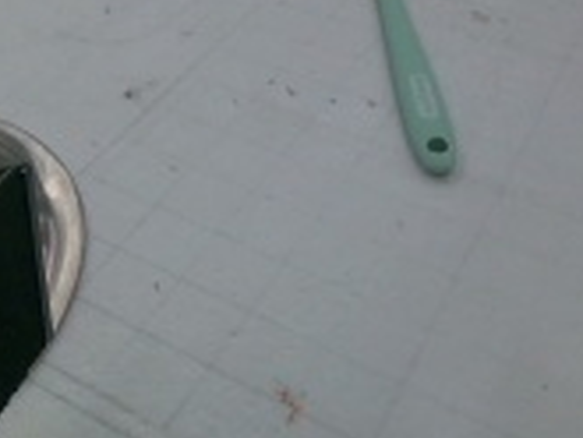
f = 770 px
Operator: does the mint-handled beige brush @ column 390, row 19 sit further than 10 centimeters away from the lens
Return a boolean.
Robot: true
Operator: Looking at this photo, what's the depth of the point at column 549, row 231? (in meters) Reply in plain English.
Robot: Seen from the camera, the point at column 549, row 231 lies at a depth of 0.236 meters.
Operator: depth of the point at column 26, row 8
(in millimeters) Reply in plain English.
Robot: The range from the camera to the point at column 26, row 8 is 322 millimeters.
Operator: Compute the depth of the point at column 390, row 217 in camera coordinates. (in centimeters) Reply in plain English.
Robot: The point at column 390, row 217 is at a depth of 24.1 centimeters.
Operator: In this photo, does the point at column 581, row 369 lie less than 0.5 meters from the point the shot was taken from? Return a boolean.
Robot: true
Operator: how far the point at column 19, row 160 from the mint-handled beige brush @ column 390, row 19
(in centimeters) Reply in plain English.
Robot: The Euclidean distance from the point at column 19, row 160 to the mint-handled beige brush @ column 390, row 19 measures 15.0 centimeters.
